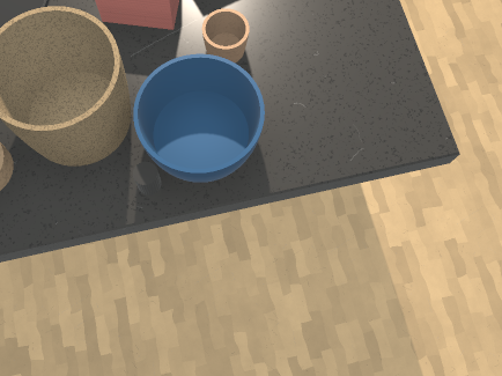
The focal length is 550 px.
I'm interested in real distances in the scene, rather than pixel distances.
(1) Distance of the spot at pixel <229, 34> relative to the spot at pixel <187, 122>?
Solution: around 4.3 inches
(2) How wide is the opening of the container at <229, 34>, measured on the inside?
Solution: around 1.6 inches
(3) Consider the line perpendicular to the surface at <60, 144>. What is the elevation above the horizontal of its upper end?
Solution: around 2 deg
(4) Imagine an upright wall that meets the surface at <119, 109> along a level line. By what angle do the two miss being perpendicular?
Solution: around 87 deg
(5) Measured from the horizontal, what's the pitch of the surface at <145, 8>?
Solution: around 90 deg
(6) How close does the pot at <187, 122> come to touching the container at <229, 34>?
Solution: around 0.8 inches
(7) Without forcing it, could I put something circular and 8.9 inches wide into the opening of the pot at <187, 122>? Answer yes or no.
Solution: no
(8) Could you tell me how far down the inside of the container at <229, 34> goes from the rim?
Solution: around 1.3 inches
